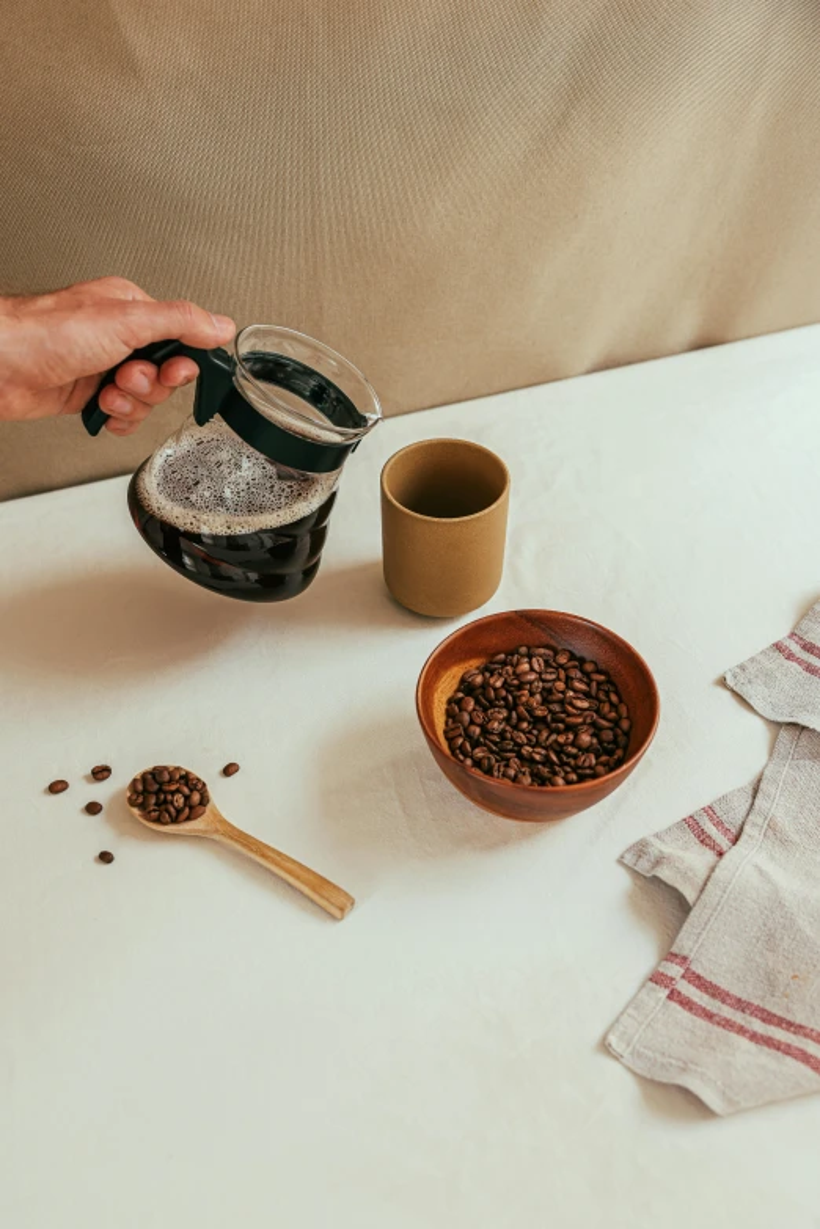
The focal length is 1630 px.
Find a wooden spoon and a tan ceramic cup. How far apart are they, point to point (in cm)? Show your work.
Wooden spoon: at (259, 856), depth ≈ 85.1 cm
Tan ceramic cup: at (443, 526), depth ≈ 92.0 cm
Difference in the image plane ≈ 20.2 cm
Depth difference = 92.0 - 85.1 = 6.9 cm
Distance = √(difference in the image plane² + depth difference²) = √(20.2² + 6.9²) = 21.3 cm
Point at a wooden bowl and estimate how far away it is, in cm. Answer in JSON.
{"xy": [508, 642], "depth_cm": 91.8}
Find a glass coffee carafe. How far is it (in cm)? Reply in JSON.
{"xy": [250, 463], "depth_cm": 90.6}
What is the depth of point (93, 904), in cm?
84.0
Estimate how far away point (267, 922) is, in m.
0.833
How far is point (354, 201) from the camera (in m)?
1.046
